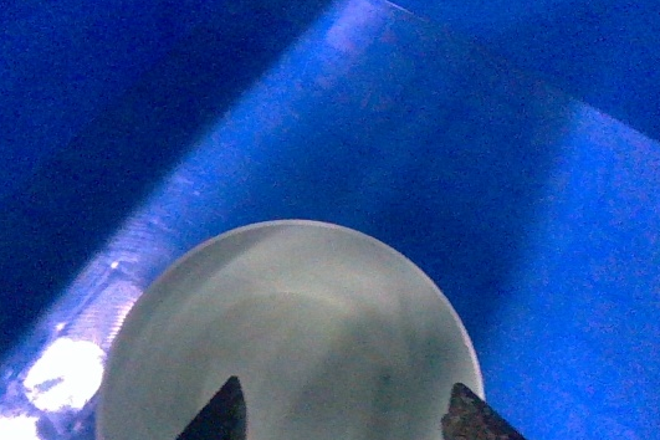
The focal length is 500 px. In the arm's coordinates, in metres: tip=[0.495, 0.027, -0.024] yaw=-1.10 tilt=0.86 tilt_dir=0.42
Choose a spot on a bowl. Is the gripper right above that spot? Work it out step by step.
Bowl: pixel (280, 384)
Going straight down, the gripper lands at: (313, 422)
Gap right in the picture ~ -0.013 m
Gap up in the picture ~ 0.014 m
Picture right, in the arm's axes = (cos(yaw), sin(yaw)) = (cos(-1.10), sin(-1.10)) = (0.454, -0.891)
Picture up, in the arm's axes = (-sin(yaw), cos(yaw)) = (0.891, 0.454)
Move = gap right * picture right + gap up * picture up = -0.013 * (0.454, -0.891) + 0.014 * (0.891, 0.454) = (0.007, 0.018) m
New position = tip + move = (0.495, 0.027) + (0.007, 0.018) = (0.502, 0.045) m
Length of the move = sqrt(0.007**2 + 0.018**2) = 0.019 m
Lined up (within 0.02 m)? 0.019 < 0.02, so yes
